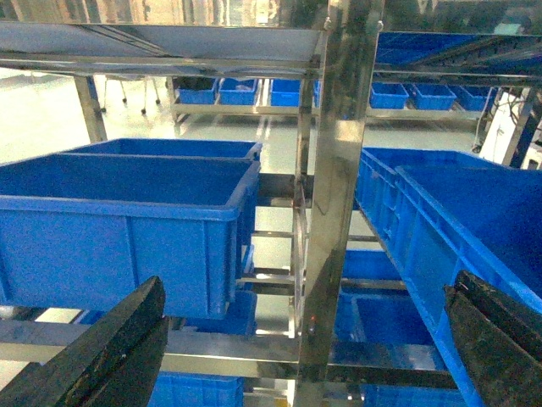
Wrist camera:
The Euclidean distance from the gripper fingertips to the blue tray at (93, 225) is 0.419 metres.
